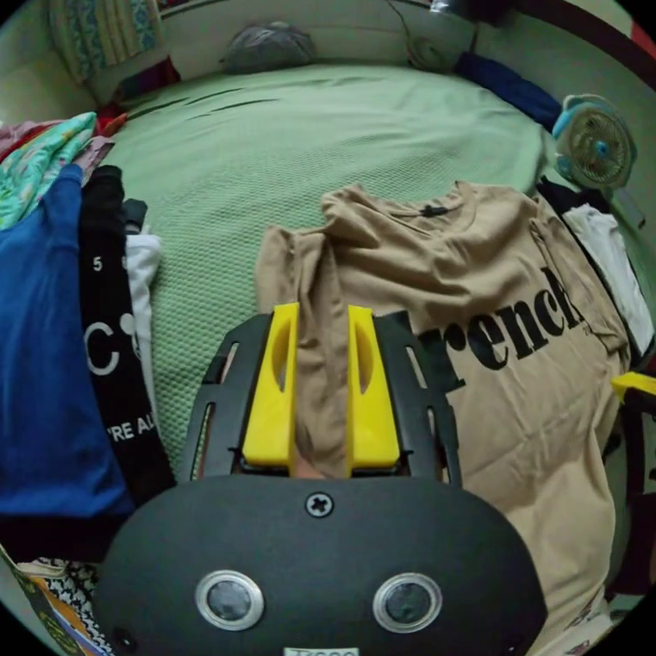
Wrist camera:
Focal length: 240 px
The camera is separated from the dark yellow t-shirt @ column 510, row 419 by 19.0 cm.
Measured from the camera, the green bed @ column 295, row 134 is 34.4 cm away.
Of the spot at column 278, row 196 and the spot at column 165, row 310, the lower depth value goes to the spot at column 165, row 310.
